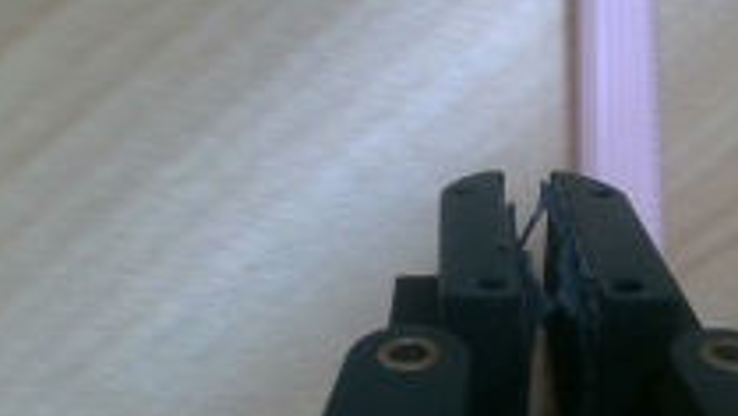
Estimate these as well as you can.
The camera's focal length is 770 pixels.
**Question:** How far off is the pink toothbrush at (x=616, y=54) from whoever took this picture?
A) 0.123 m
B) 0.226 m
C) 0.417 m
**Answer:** A)

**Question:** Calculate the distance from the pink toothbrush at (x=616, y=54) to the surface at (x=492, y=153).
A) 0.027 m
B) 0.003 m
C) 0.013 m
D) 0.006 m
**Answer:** A)

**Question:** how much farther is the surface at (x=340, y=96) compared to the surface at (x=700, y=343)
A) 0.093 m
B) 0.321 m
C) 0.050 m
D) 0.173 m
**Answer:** C)

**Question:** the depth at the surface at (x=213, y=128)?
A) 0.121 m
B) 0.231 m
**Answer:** A)

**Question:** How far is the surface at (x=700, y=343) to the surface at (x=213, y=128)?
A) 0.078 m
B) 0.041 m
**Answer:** A)

